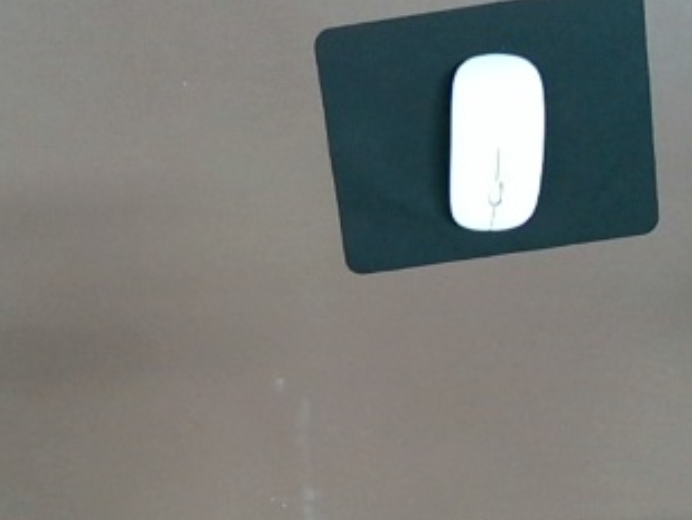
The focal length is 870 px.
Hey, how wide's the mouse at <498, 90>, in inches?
Around 2 in across.
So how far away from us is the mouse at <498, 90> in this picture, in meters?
Roughly 0.54 m from the viewpoint.
